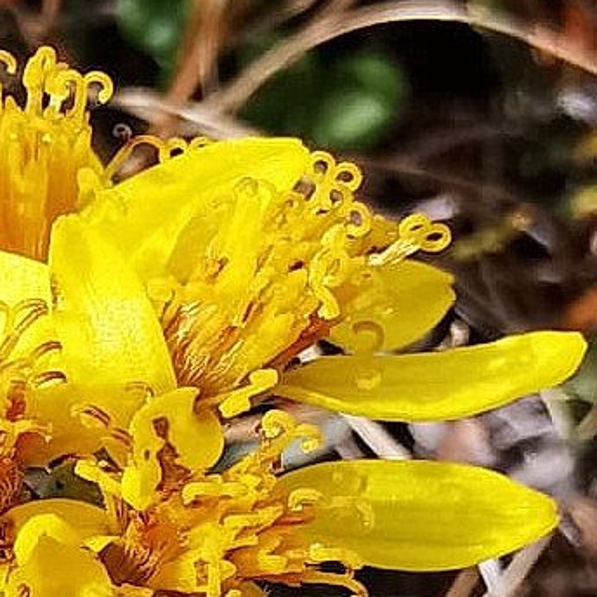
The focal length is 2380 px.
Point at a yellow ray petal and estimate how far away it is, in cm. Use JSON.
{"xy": [436, 377], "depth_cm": 12.5}
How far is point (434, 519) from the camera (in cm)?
12.4
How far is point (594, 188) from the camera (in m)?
0.163
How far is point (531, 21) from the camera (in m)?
0.160
